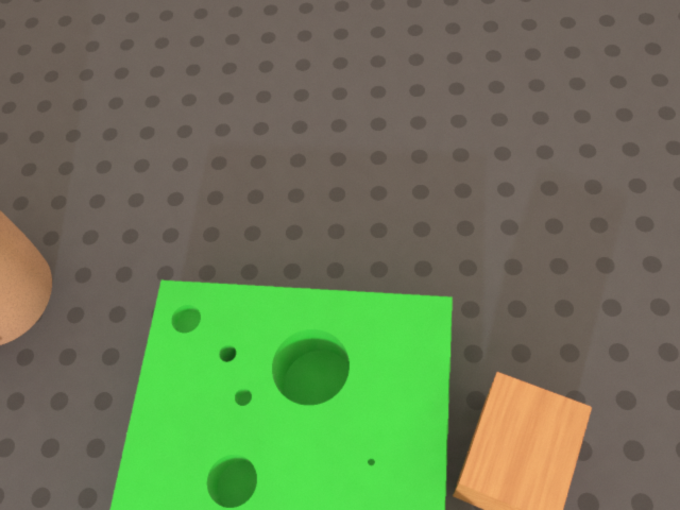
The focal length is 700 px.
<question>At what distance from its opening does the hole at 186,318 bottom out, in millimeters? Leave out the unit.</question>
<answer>10</answer>
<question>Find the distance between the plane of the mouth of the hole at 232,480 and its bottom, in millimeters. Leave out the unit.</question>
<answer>24</answer>
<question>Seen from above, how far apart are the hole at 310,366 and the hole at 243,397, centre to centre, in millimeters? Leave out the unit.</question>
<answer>43</answer>
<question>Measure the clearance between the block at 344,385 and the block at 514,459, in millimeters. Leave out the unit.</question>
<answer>6</answer>
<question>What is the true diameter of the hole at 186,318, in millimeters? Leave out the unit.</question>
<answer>18</answer>
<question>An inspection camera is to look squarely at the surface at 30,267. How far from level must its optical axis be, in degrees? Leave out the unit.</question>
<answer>3</answer>
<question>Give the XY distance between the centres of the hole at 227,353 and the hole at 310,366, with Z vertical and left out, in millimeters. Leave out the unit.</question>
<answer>51</answer>
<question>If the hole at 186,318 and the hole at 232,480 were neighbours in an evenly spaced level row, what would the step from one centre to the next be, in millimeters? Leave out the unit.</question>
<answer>102</answer>
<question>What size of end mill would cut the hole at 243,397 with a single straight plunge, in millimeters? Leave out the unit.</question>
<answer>10</answer>
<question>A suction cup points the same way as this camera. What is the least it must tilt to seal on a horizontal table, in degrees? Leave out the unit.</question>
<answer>26</answer>
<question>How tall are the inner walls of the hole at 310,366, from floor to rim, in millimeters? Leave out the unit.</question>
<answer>43</answer>
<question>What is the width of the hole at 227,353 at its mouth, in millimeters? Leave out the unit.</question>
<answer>11</answer>
